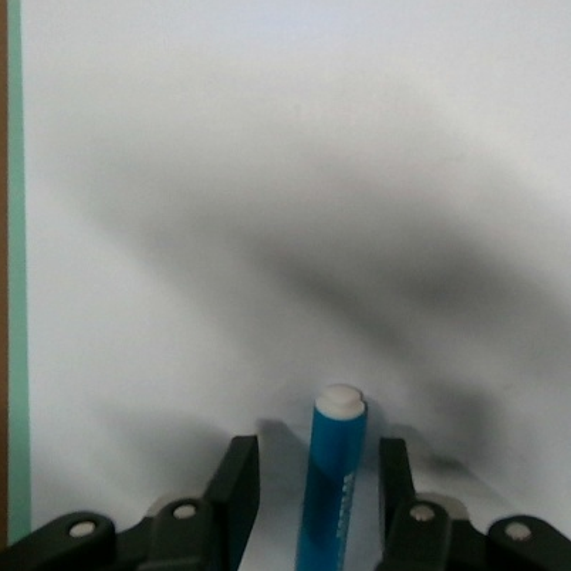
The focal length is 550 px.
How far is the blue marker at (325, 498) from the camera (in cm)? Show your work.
Real size ≈ 1.5 cm
Opposite edges: (304, 496), (351, 501)
Size in pixels = √((351 − 304)² + (501 − 496)²) = 47 px
Distance from the camera = focal length × real size ÷ size in pixels = 550 × 1.5 ÷ 47 = 17.6 cm
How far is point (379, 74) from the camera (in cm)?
15.8
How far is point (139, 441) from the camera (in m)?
0.185
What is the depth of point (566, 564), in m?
0.100
